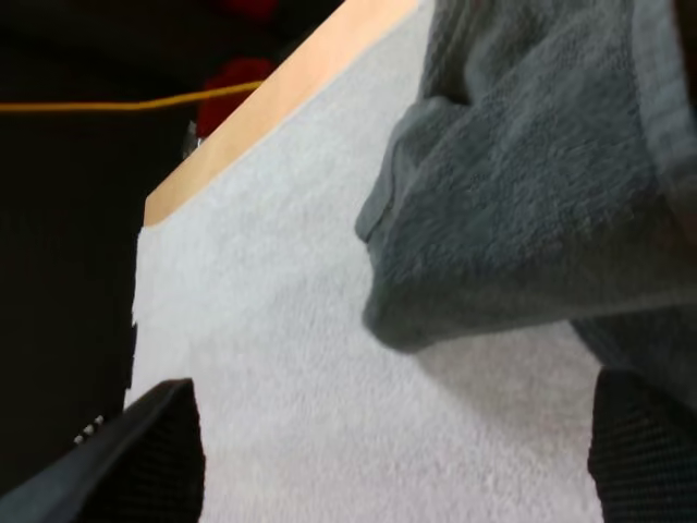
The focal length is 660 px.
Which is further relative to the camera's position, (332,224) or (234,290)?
(234,290)

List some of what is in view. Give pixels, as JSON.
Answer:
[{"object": "crumpled towel", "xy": [523, 185]}]

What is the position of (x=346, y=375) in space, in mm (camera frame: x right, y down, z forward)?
(-5, 58, 369)

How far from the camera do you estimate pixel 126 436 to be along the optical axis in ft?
0.279

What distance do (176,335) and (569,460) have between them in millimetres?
434

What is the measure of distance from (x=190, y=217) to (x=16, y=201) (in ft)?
1.270

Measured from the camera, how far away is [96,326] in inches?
34.61

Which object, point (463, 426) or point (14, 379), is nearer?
point (463, 426)

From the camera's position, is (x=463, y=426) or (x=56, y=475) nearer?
(x=56, y=475)

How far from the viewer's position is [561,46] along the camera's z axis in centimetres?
20.4

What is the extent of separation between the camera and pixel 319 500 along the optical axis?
37.7 cm

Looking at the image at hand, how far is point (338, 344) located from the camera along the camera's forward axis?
0.380 meters

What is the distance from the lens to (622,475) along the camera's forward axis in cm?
9.7

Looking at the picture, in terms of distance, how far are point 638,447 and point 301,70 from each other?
0.418m

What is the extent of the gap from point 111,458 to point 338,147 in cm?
34.5

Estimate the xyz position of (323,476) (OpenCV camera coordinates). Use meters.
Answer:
(-0.018, 0.116, 0.375)

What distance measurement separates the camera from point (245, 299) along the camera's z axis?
493mm

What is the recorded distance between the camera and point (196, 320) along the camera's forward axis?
1.861 ft
